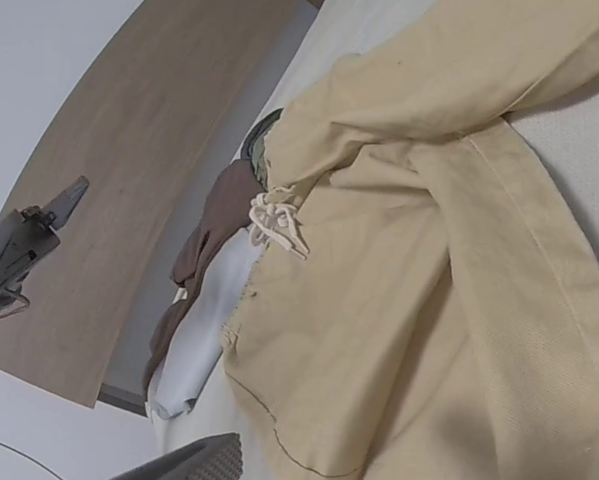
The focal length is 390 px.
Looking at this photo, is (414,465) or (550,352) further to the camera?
(414,465)

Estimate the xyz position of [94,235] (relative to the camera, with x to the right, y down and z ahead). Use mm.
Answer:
(-516, -10, 979)

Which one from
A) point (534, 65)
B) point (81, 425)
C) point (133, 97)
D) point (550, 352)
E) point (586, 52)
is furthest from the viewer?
point (133, 97)

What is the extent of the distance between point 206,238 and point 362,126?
1.296 ft

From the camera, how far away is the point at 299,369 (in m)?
0.266

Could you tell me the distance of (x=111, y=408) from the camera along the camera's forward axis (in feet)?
3.078

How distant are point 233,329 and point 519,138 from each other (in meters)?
0.337

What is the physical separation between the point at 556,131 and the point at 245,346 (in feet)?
1.008

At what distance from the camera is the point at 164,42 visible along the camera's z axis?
110.2 centimetres

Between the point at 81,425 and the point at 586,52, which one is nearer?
the point at 586,52

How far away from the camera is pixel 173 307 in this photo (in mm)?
643

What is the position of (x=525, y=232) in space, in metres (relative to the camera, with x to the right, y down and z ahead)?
(0.079, -0.003, 0.122)

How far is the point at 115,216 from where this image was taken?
3.291 feet

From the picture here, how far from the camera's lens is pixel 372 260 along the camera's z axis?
236 millimetres

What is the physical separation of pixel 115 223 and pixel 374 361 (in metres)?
0.975

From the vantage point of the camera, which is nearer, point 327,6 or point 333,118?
point 333,118

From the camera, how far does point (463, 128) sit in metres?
0.186

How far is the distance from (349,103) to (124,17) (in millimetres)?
1119

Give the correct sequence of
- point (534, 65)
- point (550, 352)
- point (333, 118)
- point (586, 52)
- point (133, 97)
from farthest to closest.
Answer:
point (133, 97)
point (333, 118)
point (534, 65)
point (586, 52)
point (550, 352)

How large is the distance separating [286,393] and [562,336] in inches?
7.96

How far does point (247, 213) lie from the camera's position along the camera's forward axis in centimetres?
54.1

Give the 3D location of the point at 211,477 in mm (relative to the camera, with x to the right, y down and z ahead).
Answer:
(-24, 55, 87)

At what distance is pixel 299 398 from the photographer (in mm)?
206
